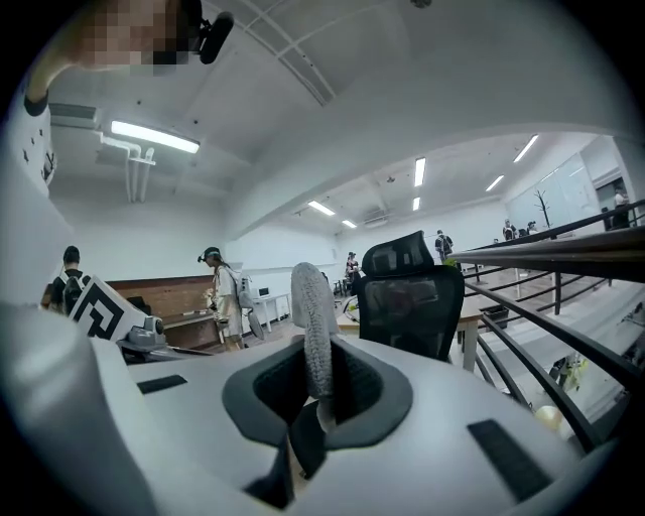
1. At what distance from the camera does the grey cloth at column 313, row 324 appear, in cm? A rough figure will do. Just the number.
9
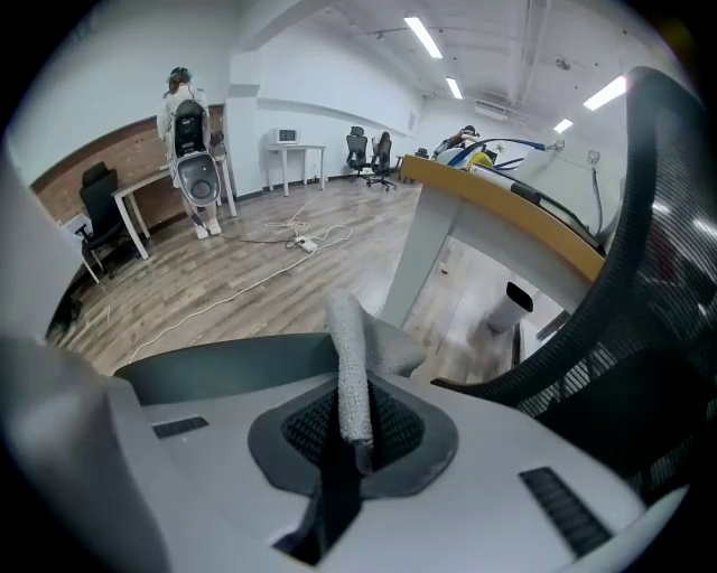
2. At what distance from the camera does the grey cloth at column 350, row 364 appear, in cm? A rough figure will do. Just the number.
9
